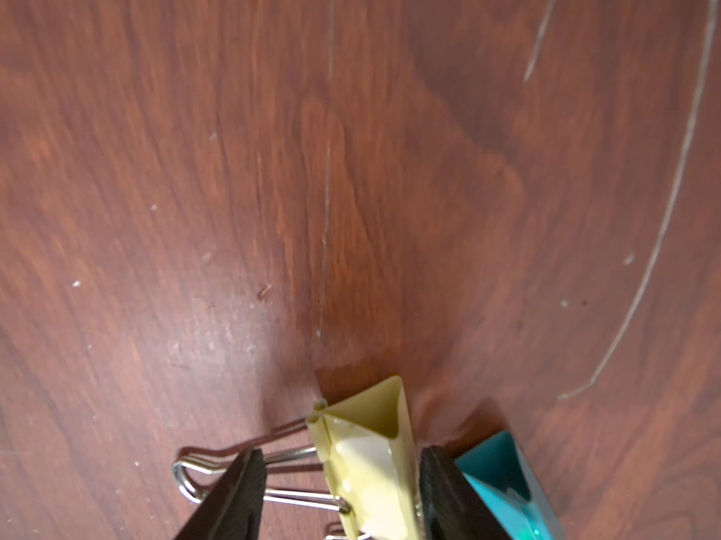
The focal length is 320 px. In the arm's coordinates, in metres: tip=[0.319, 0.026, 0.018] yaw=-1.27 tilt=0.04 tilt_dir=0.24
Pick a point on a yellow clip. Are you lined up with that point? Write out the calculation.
Yellow clip: pixel (373, 475)
Going straight down, the gripper lands at: (347, 468)
Gap right in the picture ≈ 0.006 m
Gap up in the picture ≈ 0.006 m (as if seen from straight overhead; perspective puts the point's pixel below the landing spot)
Picture right, in the arm's axes = (cos(yaw), sin(yaw)) = (cos(-1.27), sin(-1.27)) = (0.296, -0.955)
Picture up, in the arm's axes = (-sin(yaw), cos(yaw)) = (0.955, 0.296)
Move = gap right * picture right + gap up * picture up = 0.006 * (0.296, -0.955) + 0.006 * (0.955, 0.296) = (0.008, -0.004) m
Goal = tip + move = (0.319, 0.026) + (0.008, -0.004) = (0.327, 0.022) m
Distance to move = sqrt(0.008^2 + (-0.004)^2) = 0.009 m
Lined up (within 0.02 m)? 0.009 < 0.02, so yes
